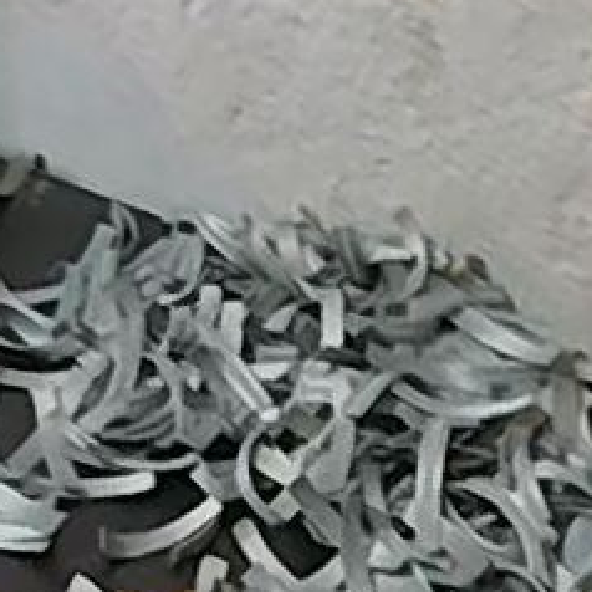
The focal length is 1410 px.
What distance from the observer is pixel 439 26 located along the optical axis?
587mm

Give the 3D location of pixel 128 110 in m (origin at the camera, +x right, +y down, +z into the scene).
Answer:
(-0.079, -0.086, 0.666)

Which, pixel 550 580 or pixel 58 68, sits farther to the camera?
pixel 58 68

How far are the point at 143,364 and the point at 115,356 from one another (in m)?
0.011

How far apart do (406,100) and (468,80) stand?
2.9 cm

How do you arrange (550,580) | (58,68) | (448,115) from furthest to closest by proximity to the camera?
(58,68) > (448,115) > (550,580)

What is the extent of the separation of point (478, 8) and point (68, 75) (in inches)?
7.97

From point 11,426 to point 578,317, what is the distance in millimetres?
248

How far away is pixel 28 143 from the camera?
699mm

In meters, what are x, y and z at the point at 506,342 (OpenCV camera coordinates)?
(0.083, 0.019, 0.570)

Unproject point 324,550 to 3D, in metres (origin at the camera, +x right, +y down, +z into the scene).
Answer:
(0.010, 0.093, 0.509)

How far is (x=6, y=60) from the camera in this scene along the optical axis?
68.2 centimetres

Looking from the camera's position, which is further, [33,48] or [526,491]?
[33,48]

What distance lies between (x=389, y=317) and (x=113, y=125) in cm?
18.9

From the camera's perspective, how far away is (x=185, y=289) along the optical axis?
621 millimetres

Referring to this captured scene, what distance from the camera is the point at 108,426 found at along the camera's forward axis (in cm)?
54.9

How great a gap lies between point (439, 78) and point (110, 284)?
0.529ft

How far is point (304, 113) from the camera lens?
0.634 metres

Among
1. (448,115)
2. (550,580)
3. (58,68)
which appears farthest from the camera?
(58,68)

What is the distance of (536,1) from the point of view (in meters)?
0.567

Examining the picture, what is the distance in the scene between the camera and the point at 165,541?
1.669 feet

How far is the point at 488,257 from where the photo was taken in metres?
0.629
